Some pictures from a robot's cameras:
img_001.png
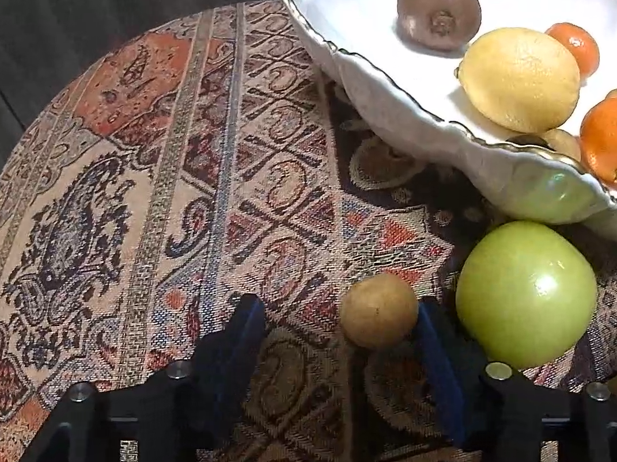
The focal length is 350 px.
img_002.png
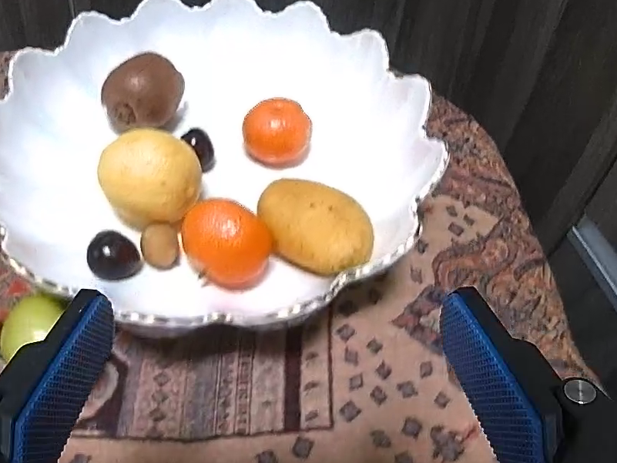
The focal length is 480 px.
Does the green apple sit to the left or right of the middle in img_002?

Left.

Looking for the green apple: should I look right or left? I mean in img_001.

Right.

